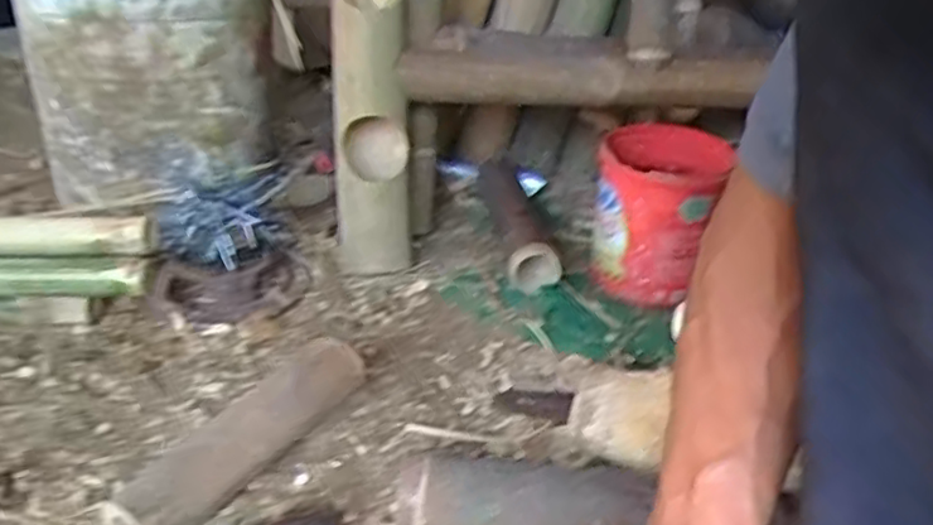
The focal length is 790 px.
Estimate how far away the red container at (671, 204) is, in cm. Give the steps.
Endpoints: (662, 123), (662, 307)
Physical size: about 20.5 cm
Size in pixels = 307 - 123 = 184 px
Distance = focal length * physical size / size in pixels = 790 * 20.5 / 184 = 88.0 cm
